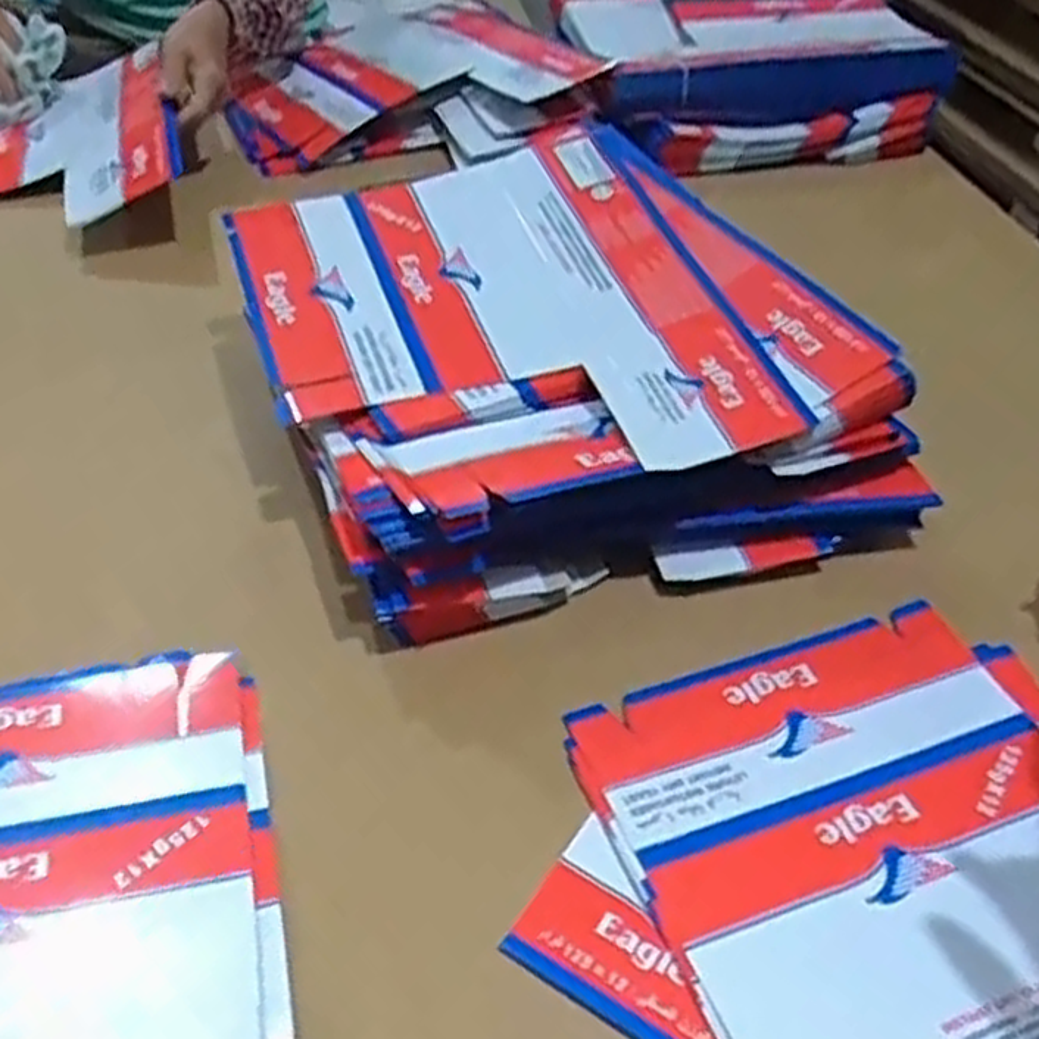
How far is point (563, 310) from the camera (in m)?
0.660
